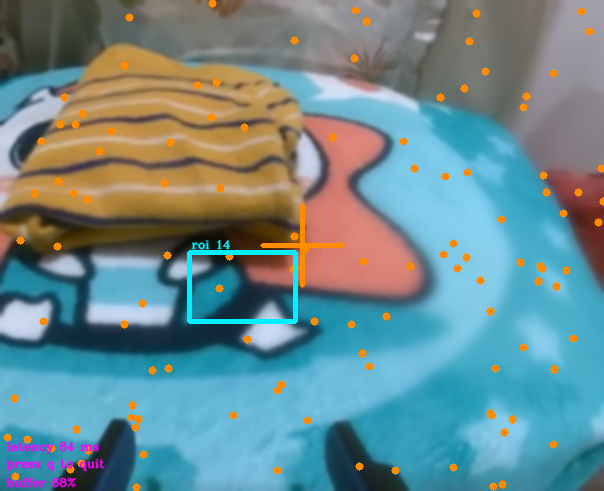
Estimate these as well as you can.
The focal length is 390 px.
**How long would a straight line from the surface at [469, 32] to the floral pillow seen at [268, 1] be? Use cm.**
28.9

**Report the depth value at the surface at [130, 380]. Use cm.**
17.8

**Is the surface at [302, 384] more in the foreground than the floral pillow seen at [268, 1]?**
Yes.

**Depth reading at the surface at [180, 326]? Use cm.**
20.7

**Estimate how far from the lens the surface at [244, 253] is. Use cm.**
25.6

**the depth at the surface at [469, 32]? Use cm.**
47.3

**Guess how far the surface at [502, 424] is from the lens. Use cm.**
20.9

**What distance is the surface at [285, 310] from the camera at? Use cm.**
23.2

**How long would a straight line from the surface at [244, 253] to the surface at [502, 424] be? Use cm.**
20.7

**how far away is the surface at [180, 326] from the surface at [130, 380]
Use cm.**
4.3

